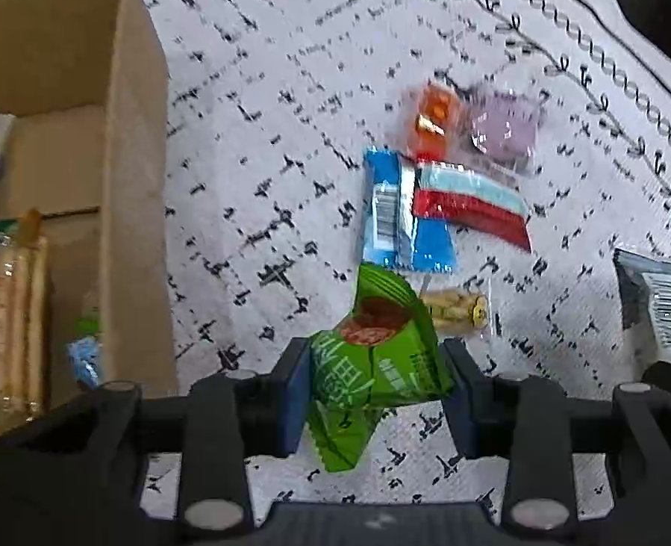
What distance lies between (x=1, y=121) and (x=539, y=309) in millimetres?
295

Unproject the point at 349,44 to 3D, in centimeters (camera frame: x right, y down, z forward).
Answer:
(0.7, -13.4, 30.9)

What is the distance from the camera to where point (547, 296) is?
25.9 centimetres

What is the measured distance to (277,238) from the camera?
25.9 centimetres

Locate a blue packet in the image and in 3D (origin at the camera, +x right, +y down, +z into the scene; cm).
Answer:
(400, 221), at (2.9, -2.3, 24.5)

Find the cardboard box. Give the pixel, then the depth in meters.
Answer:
[131,138], 0.193 meters

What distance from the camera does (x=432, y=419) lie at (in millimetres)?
234

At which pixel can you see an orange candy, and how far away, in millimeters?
(432,113), 258 millimeters

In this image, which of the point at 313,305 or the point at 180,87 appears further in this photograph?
the point at 180,87

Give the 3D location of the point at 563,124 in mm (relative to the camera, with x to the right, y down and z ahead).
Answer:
(131, -84, 292)

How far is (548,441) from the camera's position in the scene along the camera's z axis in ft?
0.255

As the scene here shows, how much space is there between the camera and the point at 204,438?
81mm

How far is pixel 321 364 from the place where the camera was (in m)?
0.135

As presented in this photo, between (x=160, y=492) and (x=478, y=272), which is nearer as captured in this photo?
(x=160, y=492)

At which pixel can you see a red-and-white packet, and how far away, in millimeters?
[471, 207], 247 millimeters

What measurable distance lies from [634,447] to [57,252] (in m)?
0.255

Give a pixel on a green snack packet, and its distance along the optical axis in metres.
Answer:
(374,362), 0.133 metres

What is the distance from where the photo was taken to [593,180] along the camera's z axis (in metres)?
0.285

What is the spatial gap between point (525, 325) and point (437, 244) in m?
0.058

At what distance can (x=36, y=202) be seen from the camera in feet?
0.840

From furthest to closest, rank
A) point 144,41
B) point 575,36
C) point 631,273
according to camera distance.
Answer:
point 575,36, point 144,41, point 631,273

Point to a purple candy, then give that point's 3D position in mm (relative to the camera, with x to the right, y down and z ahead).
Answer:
(503, 119), at (86, -78, 269)

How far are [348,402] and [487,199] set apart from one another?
0.150 metres
